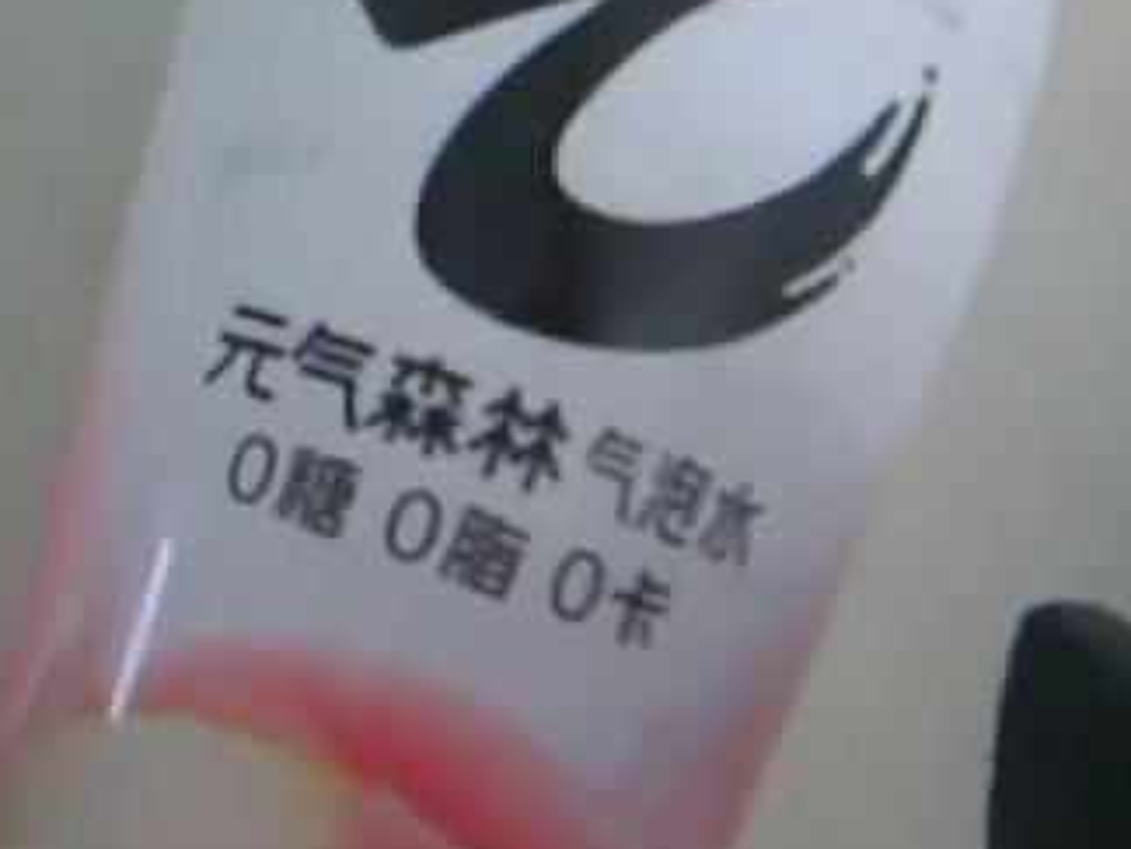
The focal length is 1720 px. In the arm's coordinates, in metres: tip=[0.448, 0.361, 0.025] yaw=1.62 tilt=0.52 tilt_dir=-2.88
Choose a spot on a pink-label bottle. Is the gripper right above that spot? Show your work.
Pink-label bottle: at (595, 354)
Going straight down, the gripper lands at: (435, 727)
Offset right in the picture: about 0.011 m
Offset up in the picture: about 0.025 m
Picture right, in the arm's axes = (cos(yaw), sin(yaw)) = (cos(1.62), sin(1.62)) = (-0.049, 0.999)
Picture up, in the arm's axes = (-sin(yaw), cos(yaw)) = (-0.999, -0.049)
Move = offset right * picture right + offset up * picture up = 0.011 * (-0.049, 0.999) + 0.025 * (-0.999, -0.049) = (-0.026, 0.010) m
Target = tip + move = (0.448, 0.361) + (-0.026, 0.010) = (0.422, 0.371) m
Length of the move = sqrt((-0.026)^2 + 0.010^2) = 0.028 m
Lined up (within 0.02 m)? 0.028 >= 0.02, so no
